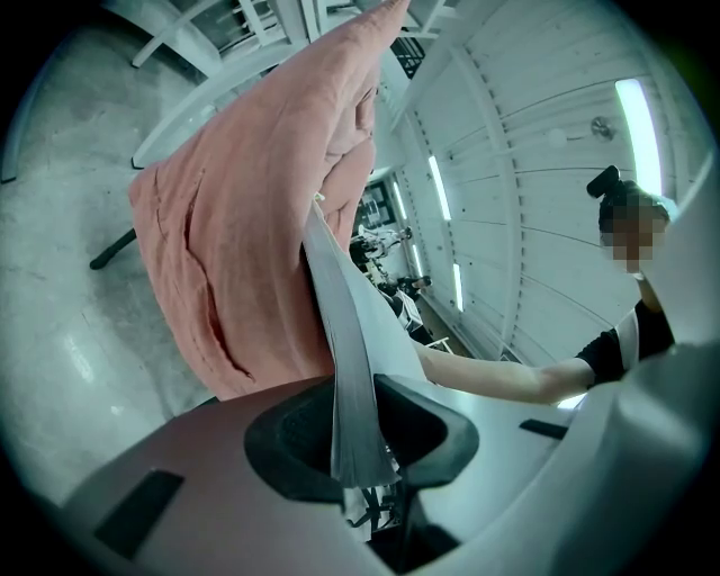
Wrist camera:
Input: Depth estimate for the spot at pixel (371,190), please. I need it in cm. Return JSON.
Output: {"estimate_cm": 473.1}
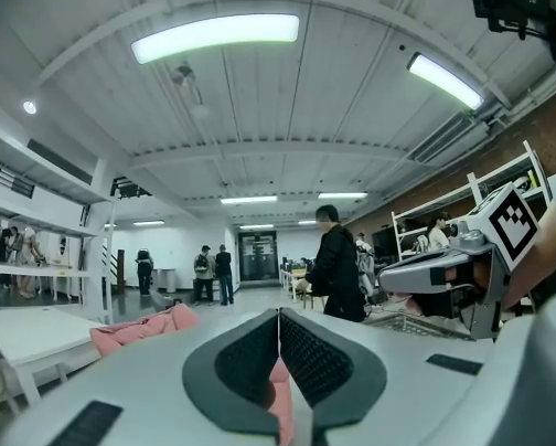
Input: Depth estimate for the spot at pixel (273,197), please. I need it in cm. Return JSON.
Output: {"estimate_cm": 356.3}
